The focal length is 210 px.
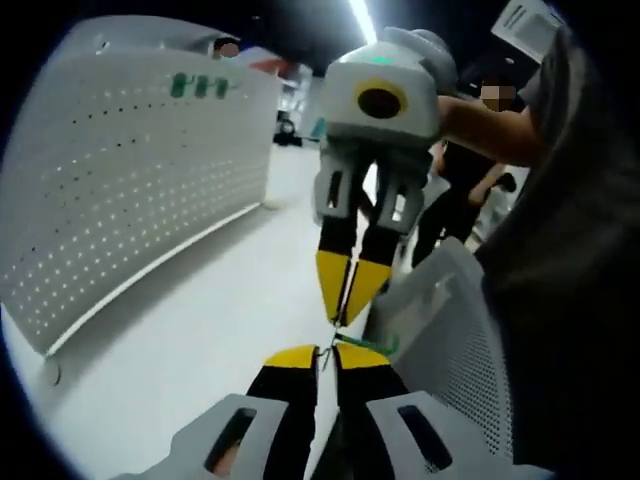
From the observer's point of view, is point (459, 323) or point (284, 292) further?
point (284, 292)

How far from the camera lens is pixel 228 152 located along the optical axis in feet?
1.316

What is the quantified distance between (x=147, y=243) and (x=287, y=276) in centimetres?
26.9

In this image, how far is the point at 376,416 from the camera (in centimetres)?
4.5

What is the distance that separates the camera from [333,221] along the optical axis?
13.4 cm

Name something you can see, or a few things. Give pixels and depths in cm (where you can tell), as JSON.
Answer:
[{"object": "white table", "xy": [200, 331], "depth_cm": 23.8}, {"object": "thin green hook", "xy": [372, 345]}, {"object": "white perforated plate", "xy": [451, 331], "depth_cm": 20.2}]

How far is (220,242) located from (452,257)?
0.427 meters

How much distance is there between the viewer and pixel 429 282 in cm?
27.0

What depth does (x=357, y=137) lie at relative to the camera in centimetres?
12.9

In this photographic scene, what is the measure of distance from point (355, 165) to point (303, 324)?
23.5cm

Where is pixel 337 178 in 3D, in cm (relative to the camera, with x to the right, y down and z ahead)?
(1.0, -4.5, 13.9)

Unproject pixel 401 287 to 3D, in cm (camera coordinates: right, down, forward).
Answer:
(12.6, 6.9, 32.0)

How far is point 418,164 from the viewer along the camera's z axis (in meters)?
0.127

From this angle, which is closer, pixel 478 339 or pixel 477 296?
pixel 478 339

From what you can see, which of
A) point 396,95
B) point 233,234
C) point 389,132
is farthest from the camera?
point 233,234

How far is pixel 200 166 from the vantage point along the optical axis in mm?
343

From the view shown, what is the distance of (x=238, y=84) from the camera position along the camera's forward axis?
1.056 ft

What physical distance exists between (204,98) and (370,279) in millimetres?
399
